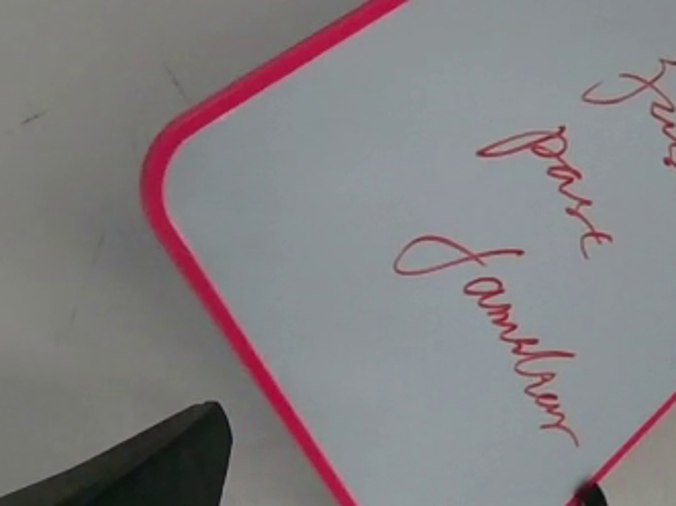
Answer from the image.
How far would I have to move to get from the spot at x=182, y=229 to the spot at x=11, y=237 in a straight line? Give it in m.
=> 0.194 meters
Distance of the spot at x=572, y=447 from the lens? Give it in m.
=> 0.394 meters
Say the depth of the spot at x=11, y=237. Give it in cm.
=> 42.4 centimeters
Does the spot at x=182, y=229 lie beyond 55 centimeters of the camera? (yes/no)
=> No
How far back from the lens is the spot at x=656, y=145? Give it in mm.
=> 369 millimeters
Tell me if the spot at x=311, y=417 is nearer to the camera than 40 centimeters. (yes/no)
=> Yes
